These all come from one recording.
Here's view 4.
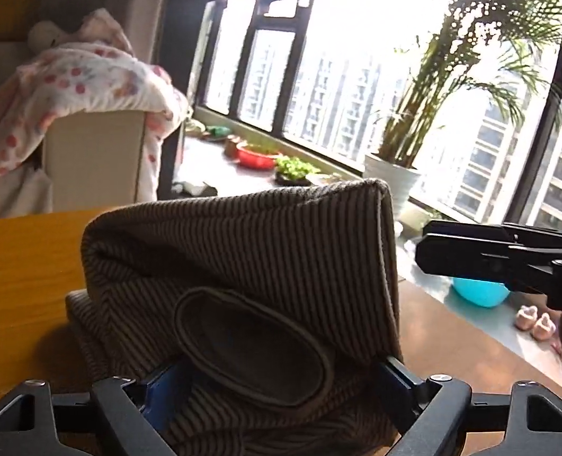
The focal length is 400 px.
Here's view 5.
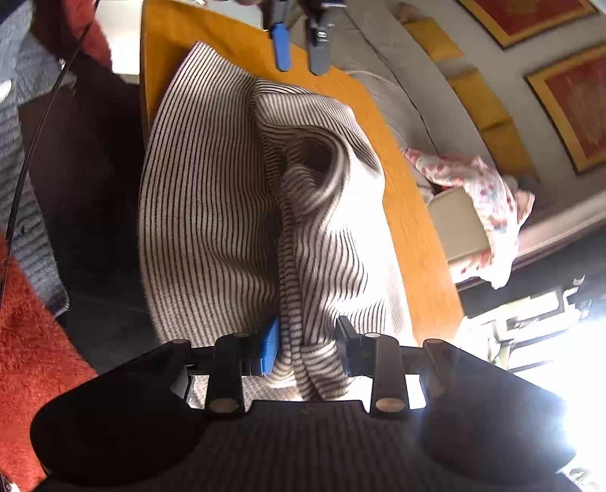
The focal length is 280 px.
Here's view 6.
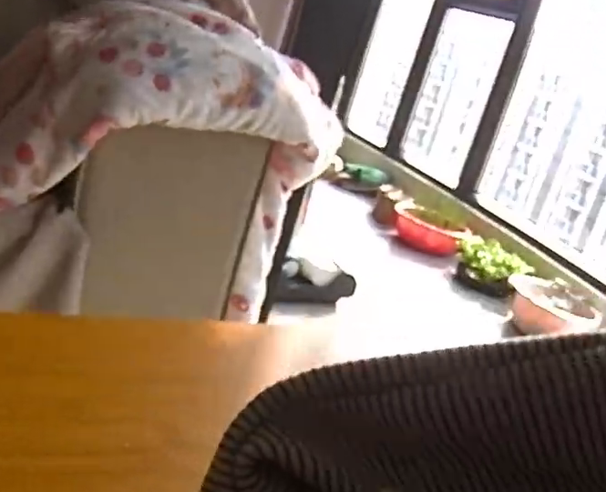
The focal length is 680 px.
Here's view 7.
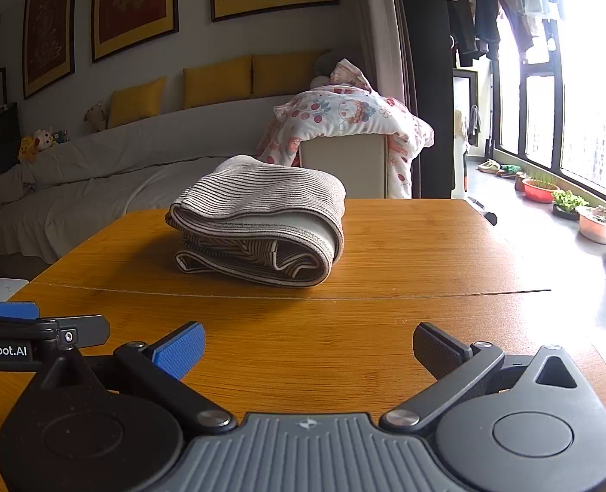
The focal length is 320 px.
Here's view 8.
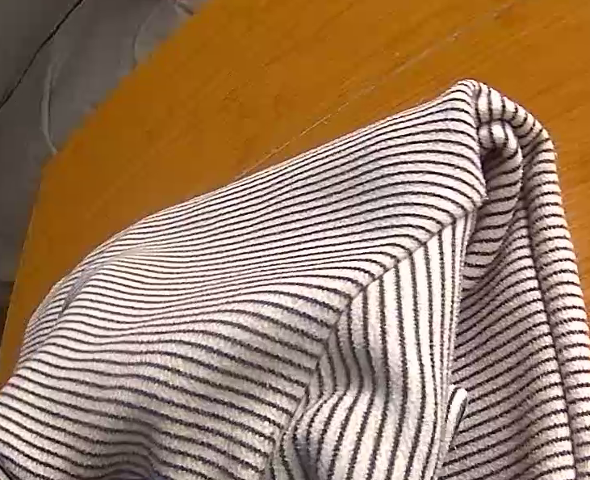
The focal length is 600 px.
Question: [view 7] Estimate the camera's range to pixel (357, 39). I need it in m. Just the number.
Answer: 1.37

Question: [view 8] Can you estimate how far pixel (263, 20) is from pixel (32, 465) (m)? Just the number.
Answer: 0.36

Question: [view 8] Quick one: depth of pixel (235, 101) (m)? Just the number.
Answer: 0.39

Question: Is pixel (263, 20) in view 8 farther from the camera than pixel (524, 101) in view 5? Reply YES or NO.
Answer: NO.

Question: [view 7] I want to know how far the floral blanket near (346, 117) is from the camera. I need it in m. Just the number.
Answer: 0.76

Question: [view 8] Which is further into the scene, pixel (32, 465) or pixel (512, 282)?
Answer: pixel (512, 282)

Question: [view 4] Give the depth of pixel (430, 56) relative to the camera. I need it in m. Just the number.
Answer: 1.85

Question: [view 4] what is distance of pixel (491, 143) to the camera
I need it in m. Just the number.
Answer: 1.95

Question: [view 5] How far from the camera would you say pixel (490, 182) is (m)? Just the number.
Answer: 0.76

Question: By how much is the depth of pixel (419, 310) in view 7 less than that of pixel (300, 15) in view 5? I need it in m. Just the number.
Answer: 0.81

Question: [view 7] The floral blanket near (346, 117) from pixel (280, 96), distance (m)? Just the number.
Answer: 0.80

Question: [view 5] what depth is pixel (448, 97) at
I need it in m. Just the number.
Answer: 1.32

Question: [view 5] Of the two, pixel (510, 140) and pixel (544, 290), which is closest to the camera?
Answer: pixel (544, 290)

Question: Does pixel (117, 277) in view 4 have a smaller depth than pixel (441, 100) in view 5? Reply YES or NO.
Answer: YES.

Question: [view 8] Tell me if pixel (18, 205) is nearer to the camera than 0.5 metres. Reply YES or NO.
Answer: NO.

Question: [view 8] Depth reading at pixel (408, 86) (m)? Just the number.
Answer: 0.28

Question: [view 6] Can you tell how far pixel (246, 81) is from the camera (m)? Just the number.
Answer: 0.80

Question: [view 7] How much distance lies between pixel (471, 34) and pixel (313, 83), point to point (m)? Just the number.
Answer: 1.63

